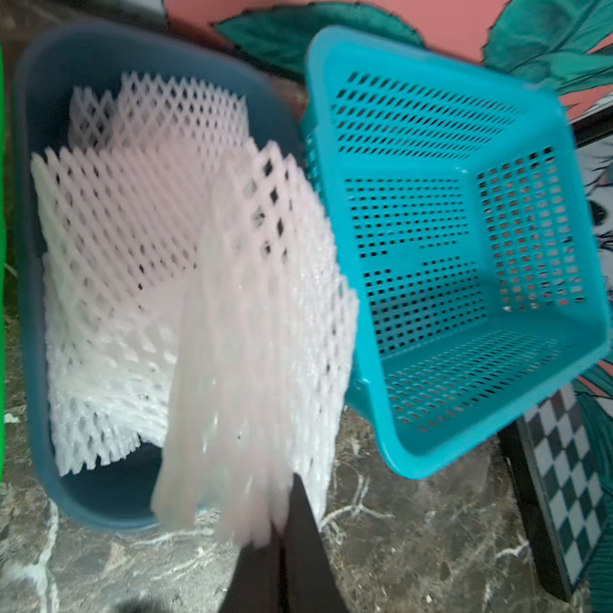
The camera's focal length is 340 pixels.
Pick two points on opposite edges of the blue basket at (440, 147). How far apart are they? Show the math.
Actual size ≈ 26.6 cm
Edge pixels: (428, 52), (491, 435)
Size in the image = √((491 - 428)² + (435 - 52)²) = 388 px
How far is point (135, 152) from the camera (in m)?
0.179
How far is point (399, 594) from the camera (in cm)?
31.9
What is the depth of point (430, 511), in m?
0.352
